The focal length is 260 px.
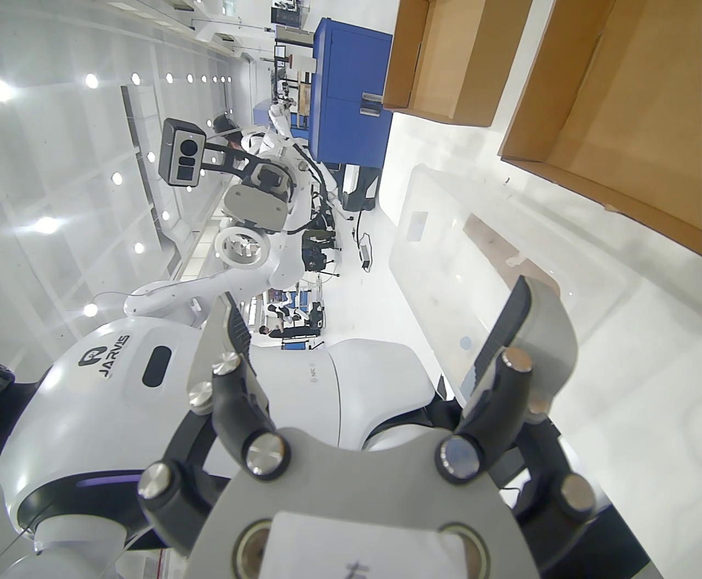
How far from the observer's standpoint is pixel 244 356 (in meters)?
0.090

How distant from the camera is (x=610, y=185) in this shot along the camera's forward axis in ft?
0.774

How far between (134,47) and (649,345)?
6056 mm

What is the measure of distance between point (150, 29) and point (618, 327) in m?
6.562

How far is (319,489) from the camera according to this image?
0.051 m

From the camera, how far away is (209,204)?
5.927 m

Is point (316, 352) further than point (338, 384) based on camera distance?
Yes

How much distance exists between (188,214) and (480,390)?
6.690 m

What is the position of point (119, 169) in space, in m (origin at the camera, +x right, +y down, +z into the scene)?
(-3.546, -1.550, 3.593)

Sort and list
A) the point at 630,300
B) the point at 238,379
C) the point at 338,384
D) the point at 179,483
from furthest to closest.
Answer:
the point at 338,384
the point at 630,300
the point at 238,379
the point at 179,483

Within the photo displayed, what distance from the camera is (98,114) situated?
311.9cm

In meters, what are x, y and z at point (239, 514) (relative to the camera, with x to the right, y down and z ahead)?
(-0.023, 0.047, 0.048)

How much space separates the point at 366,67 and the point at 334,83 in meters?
0.169

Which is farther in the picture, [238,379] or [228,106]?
[228,106]

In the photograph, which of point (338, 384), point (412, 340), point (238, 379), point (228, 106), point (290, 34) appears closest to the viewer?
point (238, 379)

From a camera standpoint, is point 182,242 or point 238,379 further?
point 182,242

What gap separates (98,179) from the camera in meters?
3.249

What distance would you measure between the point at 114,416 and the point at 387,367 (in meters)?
0.413

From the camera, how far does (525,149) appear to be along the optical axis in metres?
0.278

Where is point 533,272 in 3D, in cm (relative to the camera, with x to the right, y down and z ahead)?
(21.3, -0.3, 31.7)

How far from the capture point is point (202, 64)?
5.384 metres

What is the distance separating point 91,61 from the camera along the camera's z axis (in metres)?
2.873

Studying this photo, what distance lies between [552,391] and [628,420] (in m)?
0.262
